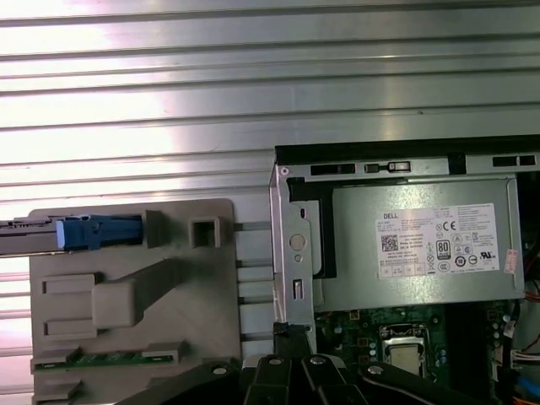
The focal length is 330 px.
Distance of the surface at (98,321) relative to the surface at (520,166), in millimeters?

283 mm

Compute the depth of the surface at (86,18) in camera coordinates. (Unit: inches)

14.5 in

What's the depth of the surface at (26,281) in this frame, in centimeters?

35.7 cm

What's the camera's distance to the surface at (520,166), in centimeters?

20.2 cm

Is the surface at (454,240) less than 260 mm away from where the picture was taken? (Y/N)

Y

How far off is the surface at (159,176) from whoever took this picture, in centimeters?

36.4 cm

